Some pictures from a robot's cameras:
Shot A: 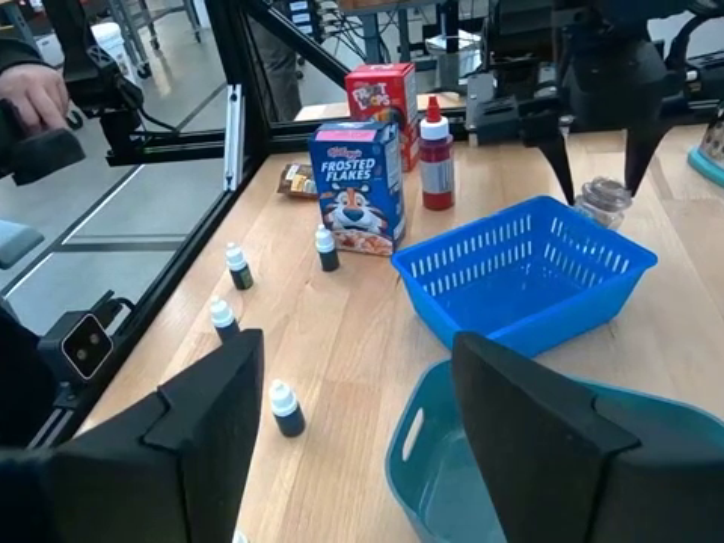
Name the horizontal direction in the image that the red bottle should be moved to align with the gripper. Left.
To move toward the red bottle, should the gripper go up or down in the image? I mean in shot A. Up.
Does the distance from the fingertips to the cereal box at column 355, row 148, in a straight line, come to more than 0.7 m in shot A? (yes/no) No.
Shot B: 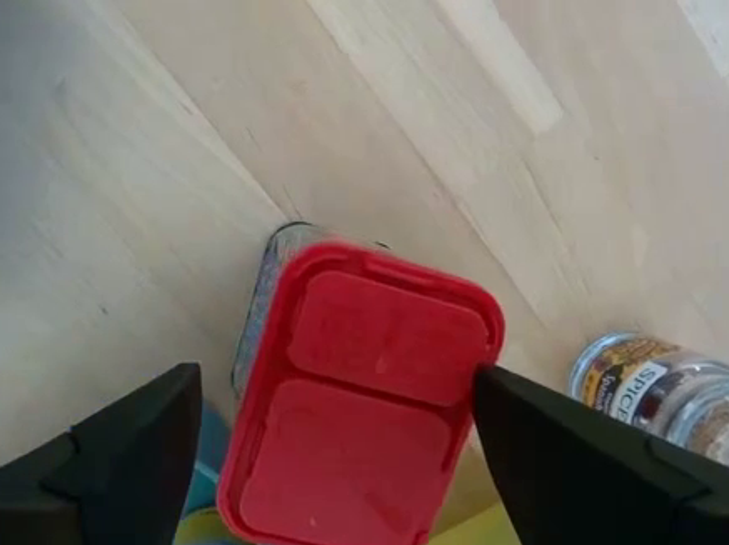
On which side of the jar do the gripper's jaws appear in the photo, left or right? Left.
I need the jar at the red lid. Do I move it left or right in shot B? Left.
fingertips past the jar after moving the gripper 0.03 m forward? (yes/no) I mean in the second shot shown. No.
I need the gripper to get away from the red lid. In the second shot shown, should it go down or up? Down.
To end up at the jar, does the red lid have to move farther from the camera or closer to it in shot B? Farther.
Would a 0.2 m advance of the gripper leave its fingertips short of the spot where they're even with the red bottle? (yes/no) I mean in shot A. Yes.
